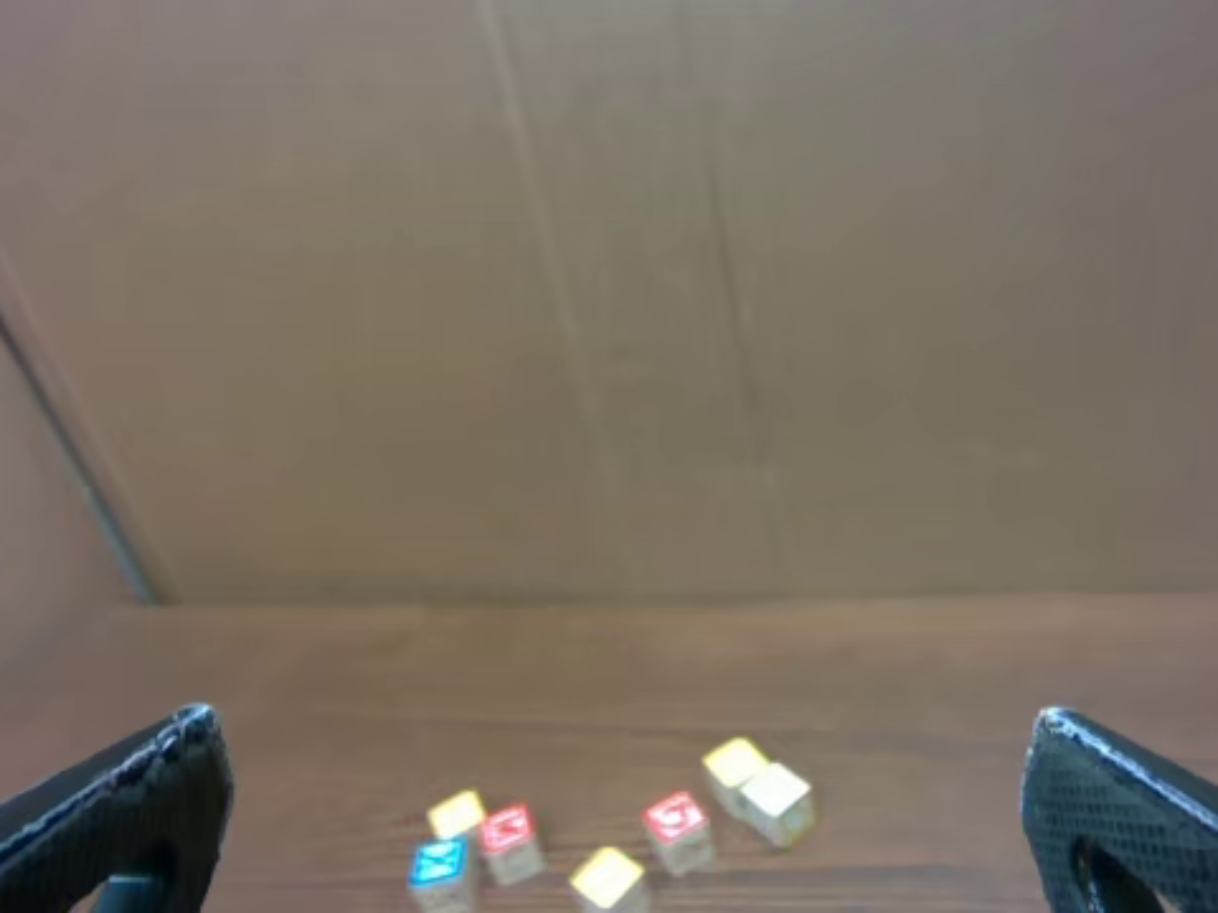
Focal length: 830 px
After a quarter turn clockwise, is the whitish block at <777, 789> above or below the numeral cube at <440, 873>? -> below
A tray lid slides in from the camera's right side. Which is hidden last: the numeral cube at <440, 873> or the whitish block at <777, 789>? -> the numeral cube
